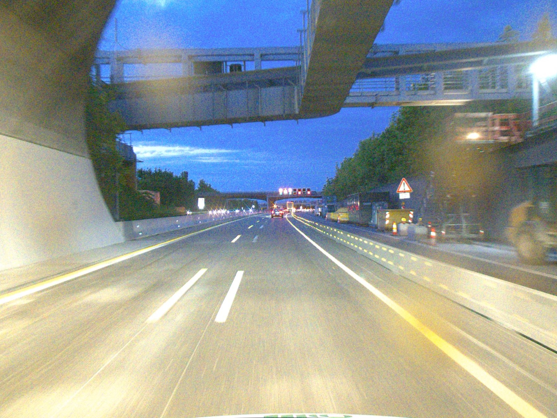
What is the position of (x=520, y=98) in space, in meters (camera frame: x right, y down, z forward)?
(11.75, -5.13, 27.20)

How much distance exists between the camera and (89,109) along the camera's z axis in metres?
18.8

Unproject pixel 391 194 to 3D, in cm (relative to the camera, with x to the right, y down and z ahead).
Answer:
(983, -116, 4903)

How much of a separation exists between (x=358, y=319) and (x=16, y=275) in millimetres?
8094

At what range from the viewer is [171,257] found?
1699 cm

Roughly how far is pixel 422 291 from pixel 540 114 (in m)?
17.7

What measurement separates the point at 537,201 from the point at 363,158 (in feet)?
197

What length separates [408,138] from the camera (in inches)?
1761

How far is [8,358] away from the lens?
5.67m

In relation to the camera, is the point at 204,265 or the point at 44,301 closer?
the point at 44,301

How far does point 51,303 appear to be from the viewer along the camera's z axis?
8.93 meters

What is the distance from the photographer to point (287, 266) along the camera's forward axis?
1477cm

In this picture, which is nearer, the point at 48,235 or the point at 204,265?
the point at 204,265

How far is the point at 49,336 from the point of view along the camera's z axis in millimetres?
6669

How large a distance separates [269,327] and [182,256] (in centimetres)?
1087

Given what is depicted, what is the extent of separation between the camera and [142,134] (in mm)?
26770

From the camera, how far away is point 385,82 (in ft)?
95.2

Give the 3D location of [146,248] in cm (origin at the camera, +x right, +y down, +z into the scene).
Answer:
(-485, 138, 2059)

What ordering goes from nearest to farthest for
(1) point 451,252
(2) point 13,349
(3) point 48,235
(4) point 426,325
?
(2) point 13,349
(4) point 426,325
(3) point 48,235
(1) point 451,252

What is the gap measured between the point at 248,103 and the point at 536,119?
11328 millimetres

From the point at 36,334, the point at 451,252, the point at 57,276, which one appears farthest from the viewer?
the point at 451,252

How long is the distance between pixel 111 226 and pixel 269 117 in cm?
769

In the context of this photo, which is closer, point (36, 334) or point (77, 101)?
point (36, 334)
